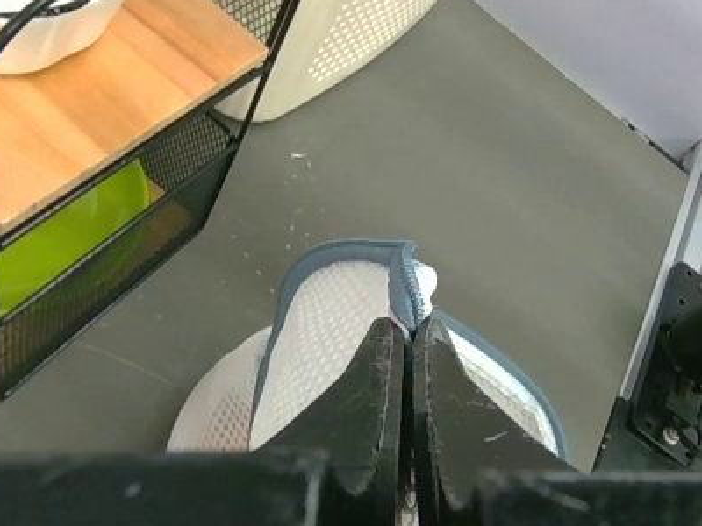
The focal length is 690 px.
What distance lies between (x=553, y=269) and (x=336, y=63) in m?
0.245

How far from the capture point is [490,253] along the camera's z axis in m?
0.549

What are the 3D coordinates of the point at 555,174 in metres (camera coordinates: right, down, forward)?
(0.192, -0.083, 0.629)

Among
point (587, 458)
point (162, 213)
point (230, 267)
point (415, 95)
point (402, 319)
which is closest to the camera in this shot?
point (402, 319)

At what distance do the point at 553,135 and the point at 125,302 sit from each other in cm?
43.5

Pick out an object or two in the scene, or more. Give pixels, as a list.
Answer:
- mesh lid (318, 344)

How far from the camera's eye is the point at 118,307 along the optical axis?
0.415 meters

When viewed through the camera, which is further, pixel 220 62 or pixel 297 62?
pixel 297 62

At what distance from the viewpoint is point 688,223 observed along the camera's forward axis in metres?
0.673

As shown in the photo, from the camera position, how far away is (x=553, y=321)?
0.539 meters

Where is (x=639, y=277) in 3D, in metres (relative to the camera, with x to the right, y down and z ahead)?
(0.262, 0.014, 0.604)

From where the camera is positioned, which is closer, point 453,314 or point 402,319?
point 402,319

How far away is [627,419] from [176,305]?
1.131ft

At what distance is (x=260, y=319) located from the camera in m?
0.445

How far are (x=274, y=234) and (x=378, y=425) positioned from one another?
0.398m

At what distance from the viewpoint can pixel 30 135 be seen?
0.257m

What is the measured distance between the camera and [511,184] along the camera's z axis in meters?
0.599

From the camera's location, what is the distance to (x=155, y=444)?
1.264 ft
